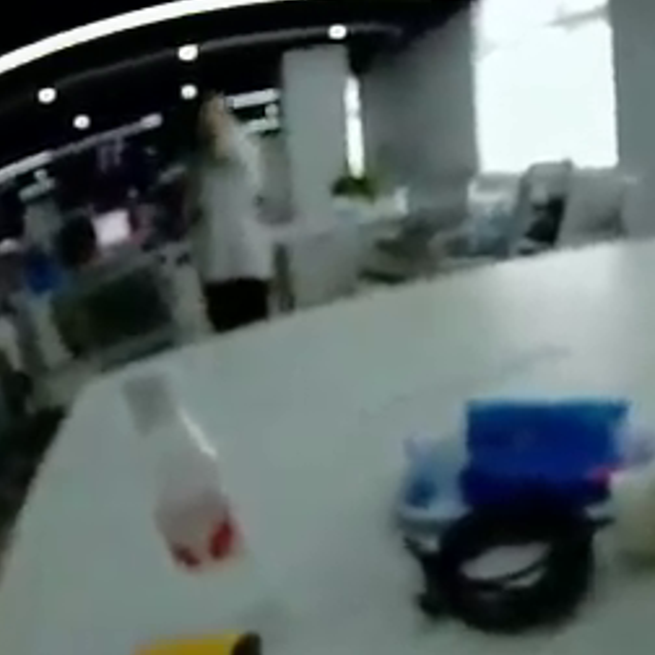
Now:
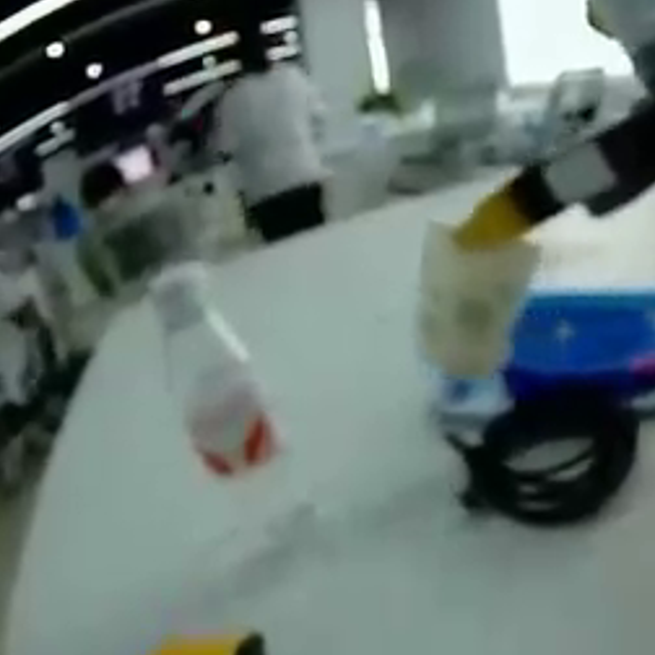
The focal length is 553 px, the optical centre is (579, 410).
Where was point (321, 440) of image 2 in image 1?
[284, 535]
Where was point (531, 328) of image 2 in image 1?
[491, 434]
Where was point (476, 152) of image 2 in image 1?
[446, 242]
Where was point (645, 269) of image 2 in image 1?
[606, 376]
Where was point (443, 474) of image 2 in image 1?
[401, 578]
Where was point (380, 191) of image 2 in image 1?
[351, 277]
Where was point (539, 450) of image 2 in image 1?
[495, 557]
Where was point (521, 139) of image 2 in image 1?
[489, 230]
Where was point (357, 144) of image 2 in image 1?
[329, 228]
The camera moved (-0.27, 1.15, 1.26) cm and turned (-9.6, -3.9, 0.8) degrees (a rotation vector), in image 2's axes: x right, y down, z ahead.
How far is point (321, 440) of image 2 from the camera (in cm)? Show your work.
Same point in image 1: (284, 535)
Lens distortion: too large to triangulate
Estimated depth ~ 39.7 cm
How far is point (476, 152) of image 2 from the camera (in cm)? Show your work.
Same point in image 1: (446, 242)
Lens distortion: too large to triangulate
Estimated depth ~ 257.0 cm
